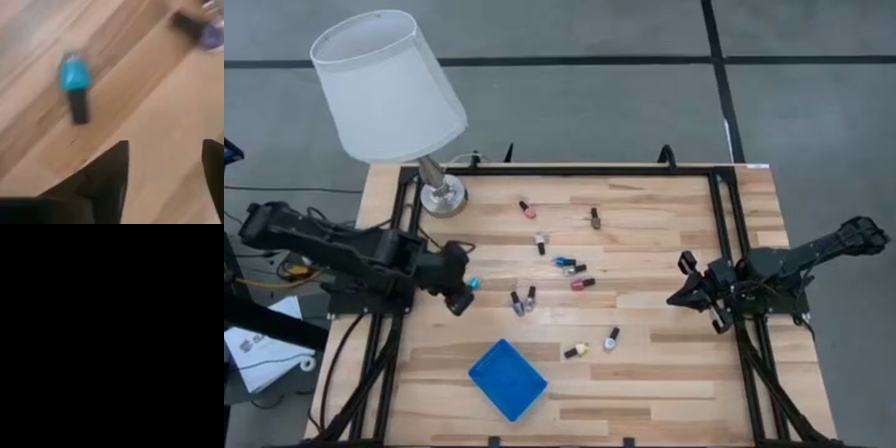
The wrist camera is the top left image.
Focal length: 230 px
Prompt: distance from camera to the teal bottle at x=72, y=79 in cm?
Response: 20.6 centimetres

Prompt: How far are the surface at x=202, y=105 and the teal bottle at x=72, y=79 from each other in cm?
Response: 13.4 centimetres

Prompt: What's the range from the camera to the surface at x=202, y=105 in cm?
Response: 23.7 centimetres

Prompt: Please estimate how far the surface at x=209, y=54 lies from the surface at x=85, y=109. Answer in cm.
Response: 13.9 centimetres

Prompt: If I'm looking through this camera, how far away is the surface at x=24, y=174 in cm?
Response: 22.4 centimetres

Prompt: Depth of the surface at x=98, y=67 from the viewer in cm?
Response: 22.1 centimetres

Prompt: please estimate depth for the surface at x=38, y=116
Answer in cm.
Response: 22.0 centimetres

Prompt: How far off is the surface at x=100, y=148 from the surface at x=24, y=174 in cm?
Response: 7.1 centimetres

